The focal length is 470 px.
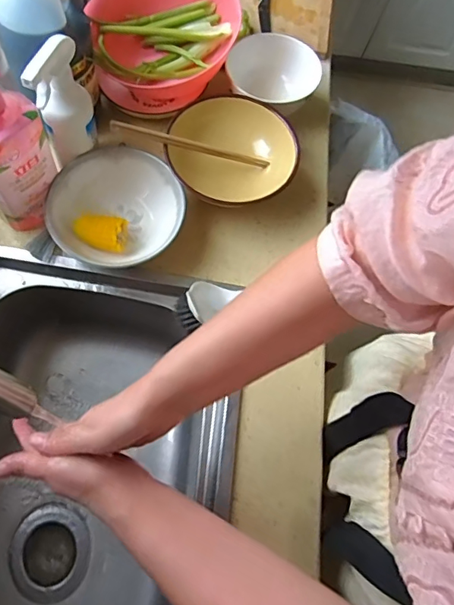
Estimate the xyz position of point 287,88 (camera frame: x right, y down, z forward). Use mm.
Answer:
(92, -336, 711)

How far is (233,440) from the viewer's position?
1.901ft

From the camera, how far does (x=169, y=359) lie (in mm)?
397

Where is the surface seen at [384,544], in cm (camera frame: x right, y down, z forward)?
(12.7, 19.8, 46.1)

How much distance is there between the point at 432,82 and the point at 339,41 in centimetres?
40.6

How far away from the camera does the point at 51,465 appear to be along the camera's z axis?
40.3 cm

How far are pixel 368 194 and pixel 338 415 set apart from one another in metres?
0.319

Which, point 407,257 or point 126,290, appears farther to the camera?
point 126,290

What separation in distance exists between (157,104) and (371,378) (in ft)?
1.608

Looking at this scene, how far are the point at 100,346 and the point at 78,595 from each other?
12.83 inches

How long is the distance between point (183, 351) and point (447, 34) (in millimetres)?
1709

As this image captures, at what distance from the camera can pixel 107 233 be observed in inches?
23.72

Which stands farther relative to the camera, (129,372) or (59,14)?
(129,372)

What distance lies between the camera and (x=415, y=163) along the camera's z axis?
0.335 m

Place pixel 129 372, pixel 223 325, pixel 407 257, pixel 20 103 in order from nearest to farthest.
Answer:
1. pixel 407 257
2. pixel 223 325
3. pixel 20 103
4. pixel 129 372

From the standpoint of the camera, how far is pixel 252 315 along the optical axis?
39.3 centimetres

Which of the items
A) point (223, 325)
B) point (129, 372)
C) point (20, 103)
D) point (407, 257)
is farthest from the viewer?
point (129, 372)

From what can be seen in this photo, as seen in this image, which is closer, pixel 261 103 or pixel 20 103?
pixel 20 103

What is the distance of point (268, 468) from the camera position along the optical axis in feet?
1.897

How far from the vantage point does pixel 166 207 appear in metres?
0.612

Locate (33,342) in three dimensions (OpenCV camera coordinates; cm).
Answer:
(-30.0, 5.9, 70.8)

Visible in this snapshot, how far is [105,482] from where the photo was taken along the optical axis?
0.401 metres

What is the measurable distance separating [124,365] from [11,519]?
258mm
